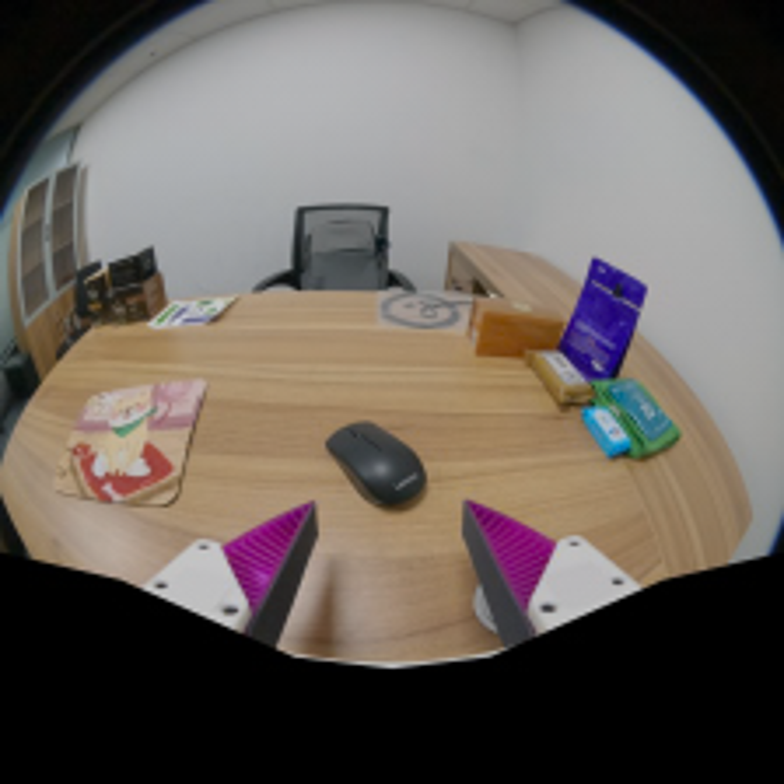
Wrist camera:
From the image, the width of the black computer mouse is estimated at 6 cm.
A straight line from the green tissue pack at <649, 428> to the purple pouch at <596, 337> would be 18 cm long.
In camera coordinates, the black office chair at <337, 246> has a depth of 113 cm.
